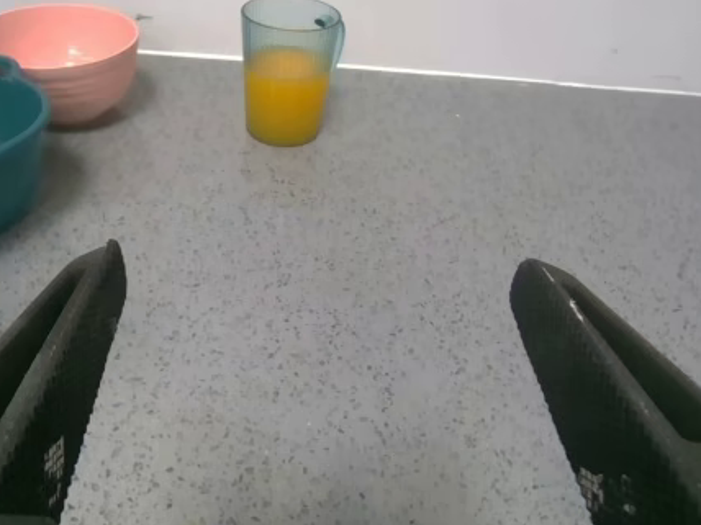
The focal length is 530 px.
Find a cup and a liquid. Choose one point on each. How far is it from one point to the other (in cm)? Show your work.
Cup: at (307, 31), depth: about 41.9 cm
Liquid: at (285, 72), depth: about 44.2 cm
Difference in the image plane: about 2.8 cm
Depth difference = 44.2 - 41.9 = 2.3 cm
Straight-line distance = sqrt(difference in the image plane^2 + depth difference^2) = sqrt(2.8^2 + 2.3^2) = 3.6 cm
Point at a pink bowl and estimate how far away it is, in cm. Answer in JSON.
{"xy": [71, 41], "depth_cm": 53.3}
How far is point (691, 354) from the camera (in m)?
0.346
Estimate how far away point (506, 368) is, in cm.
33.0
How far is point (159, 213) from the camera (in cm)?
42.0
